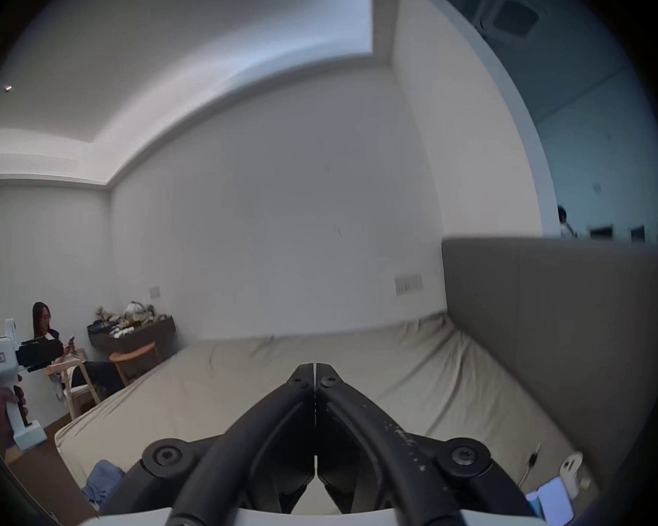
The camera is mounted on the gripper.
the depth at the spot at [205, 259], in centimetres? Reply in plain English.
The camera is separated from the spot at [205, 259] by 147.1cm.
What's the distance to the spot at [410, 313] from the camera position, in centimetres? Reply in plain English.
The depth of the spot at [410, 313] is 133.0cm.
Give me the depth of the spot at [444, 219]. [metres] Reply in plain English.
The distance from the camera to the spot at [444, 219] is 1.202m.
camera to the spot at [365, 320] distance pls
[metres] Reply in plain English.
The spot at [365, 320] appears at a camera distance of 1.372m.
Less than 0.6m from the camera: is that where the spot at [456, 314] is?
No.
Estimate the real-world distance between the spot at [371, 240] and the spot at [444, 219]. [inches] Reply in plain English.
The estimated distance from the spot at [444, 219] to the spot at [371, 240] is 19.3in.
